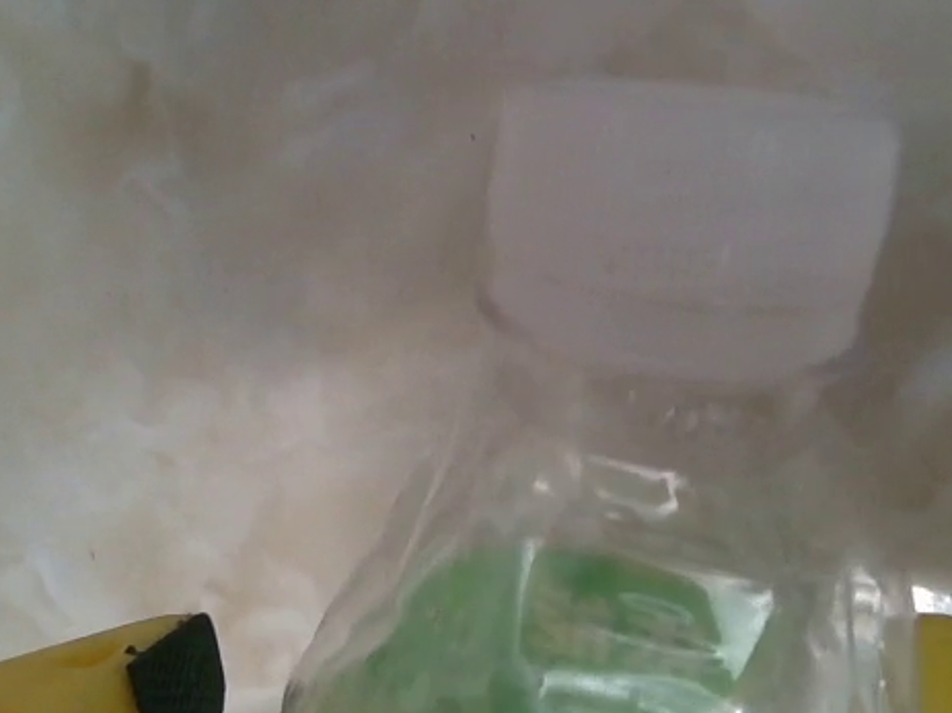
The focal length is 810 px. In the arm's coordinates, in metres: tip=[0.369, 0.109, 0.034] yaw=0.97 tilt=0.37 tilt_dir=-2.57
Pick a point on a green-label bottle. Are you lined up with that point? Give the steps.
Green-label bottle: pixel (589, 691)
Spot straight below the gripper: (588, 586)
Gap right in the image: about 0.000 m
Gap up in the image: about -0.014 m
Image right, in the arm's axes = (cos(yaw), sin(yaw)) = (cos(0.97), sin(0.97)) = (0.565, 0.825)
Image up, in the arm's axes = (-sin(yaw), cos(yaw)) = (-0.825, 0.565)
Move = gap right * image right + gap up * image up = 0.000 * (0.565, 0.825) + (-0.014) * (-0.825, 0.565) = (0.012, -0.008) m
New position = tip + move = (0.369, 0.109) + (0.012, -0.008) = (0.381, 0.101) m
Distance to move = sqrt(0.012^2 + (-0.008)^2) = 0.014 m
Lined up (within 0.02 m)? 0.014 < 0.02, so yes
